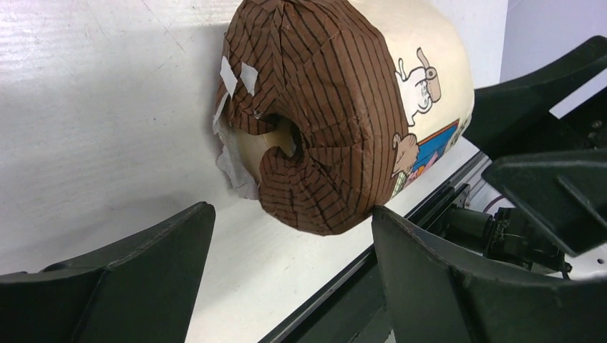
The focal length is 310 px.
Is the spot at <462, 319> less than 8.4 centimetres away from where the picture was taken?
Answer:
Yes.
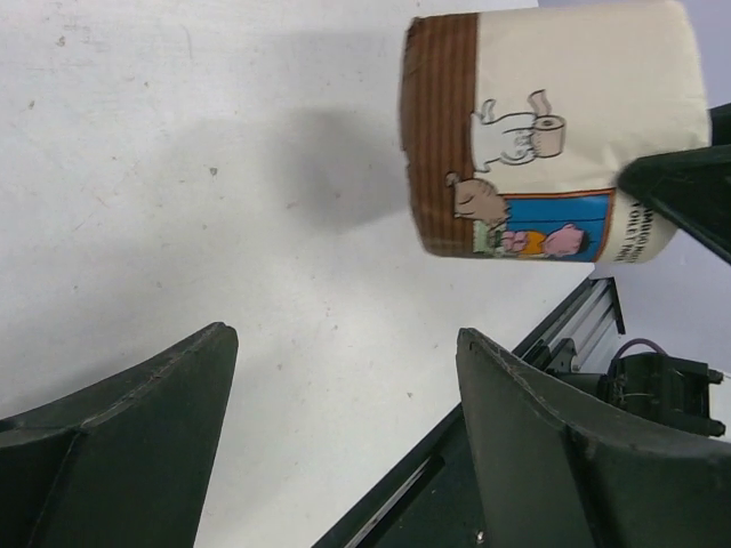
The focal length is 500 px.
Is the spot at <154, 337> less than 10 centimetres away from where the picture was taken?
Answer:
No.
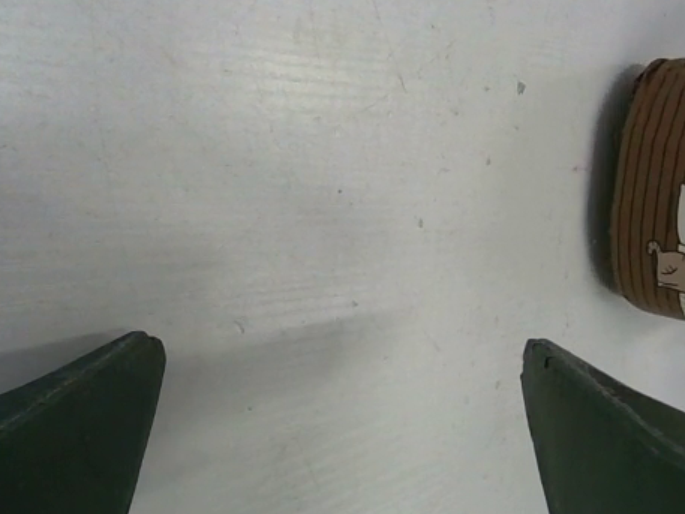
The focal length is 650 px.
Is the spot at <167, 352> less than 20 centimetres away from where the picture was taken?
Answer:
Yes.
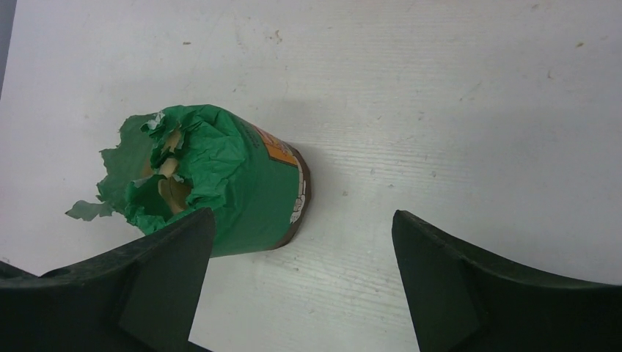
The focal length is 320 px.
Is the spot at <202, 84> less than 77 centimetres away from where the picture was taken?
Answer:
Yes.
